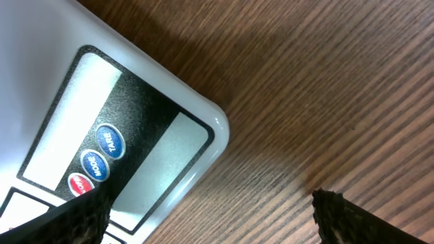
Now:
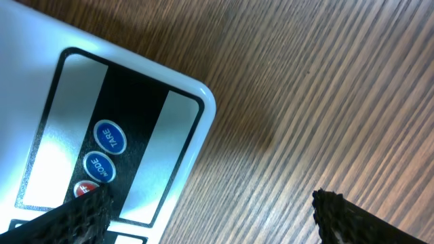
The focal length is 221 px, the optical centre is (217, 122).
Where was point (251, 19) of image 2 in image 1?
[301, 50]
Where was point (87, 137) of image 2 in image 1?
[89, 136]
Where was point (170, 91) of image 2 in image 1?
[180, 113]
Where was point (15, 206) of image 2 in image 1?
[17, 177]
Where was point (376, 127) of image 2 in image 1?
[424, 215]
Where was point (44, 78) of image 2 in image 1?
[59, 69]
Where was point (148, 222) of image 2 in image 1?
[131, 229]
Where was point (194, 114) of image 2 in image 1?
[202, 142]
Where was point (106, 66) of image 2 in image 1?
[120, 72]
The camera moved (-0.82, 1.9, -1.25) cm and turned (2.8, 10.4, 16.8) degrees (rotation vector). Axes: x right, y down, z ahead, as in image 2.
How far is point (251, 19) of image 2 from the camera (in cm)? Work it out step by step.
Match in image 1: (301, 50)
Lens distortion: small
With the camera's turn undone = (301, 50) rotated by (-2.8, -10.4, -16.8) degrees = (236, 50)
Shift in y = 50 - 19 = 31 px
Pixels from centre = 50 - 122 = -72 px
Depth = (focal length · move down - pixels from centre · move ahead) / shift = (221 · 1.9 - (-72) · (-1.25)) / 31 = (419.9 - 90) / 31 = 329.9 / 31 = 10.6 cm
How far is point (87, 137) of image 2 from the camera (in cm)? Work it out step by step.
Match in image 1: (89, 136)
Lens distortion: small
With the camera's turn undone = (89, 136) rotated by (-2.8, -10.4, -16.8) degrees = (41, 198)
Shift in y = 198 - 137 = 61 px
Pixels from centre = 198 - 122 = 76 px
Depth = (focal length · move down - pixels from centre · move ahead) / shift = (221 · 1.9 - 76 · (-1.25)) / 61 = (419.9 - (-95)) / 61 = 514.9 / 61 = 8.4 cm
